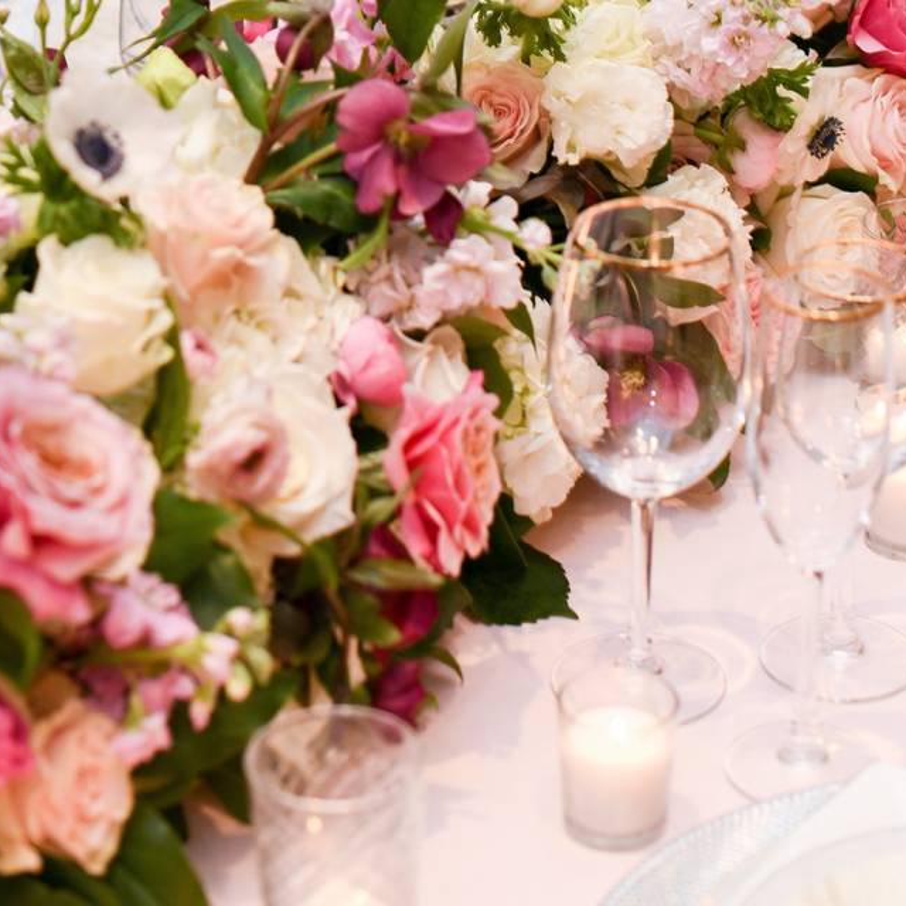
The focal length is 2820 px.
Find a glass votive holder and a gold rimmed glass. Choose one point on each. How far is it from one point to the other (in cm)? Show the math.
Glass votive holder: pixel (613, 749), depth ≈ 100.1 cm
Gold rimmed glass: pixel (651, 388), depth ≈ 106.9 cm
Offset across the image ≈ 13.1 cm
Depth offset = 106.9 - 100.1 = 6.8 cm
Total distance = sqrt(offset across the image^2 + depth offset^2) = sqrt(13.1^2 + 6.8^2) = 14.8 cm
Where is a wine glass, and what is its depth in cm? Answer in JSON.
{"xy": [818, 472], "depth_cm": 101.6}
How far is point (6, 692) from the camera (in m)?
0.917
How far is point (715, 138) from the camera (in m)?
1.323
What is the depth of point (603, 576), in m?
1.199
